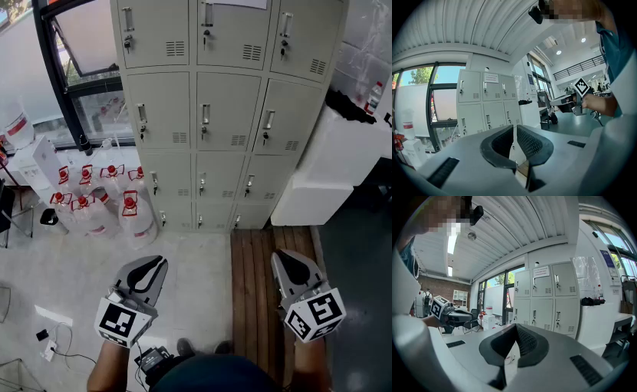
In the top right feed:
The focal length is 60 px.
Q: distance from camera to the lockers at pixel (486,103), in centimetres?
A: 71.1
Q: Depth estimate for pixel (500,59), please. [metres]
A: 1.634
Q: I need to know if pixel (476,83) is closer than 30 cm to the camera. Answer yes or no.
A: no
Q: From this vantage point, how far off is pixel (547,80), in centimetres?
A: 465.1
